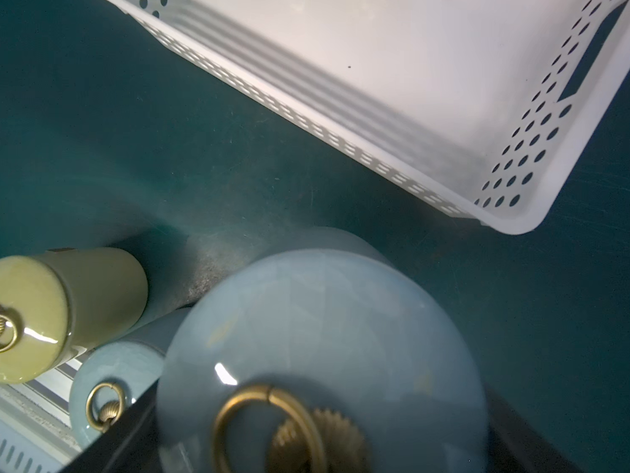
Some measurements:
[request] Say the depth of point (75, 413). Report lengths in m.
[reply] About 0.175 metres.
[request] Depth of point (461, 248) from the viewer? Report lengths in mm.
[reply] Depth: 255 millimetres.
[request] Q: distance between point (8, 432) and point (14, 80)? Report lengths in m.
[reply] 0.327 metres or so.
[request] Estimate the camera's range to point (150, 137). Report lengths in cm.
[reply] Close to 26.7 centimetres.
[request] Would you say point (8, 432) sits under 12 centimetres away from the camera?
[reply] No.
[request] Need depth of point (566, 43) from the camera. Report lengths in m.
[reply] The camera is 0.231 metres from point (566, 43).
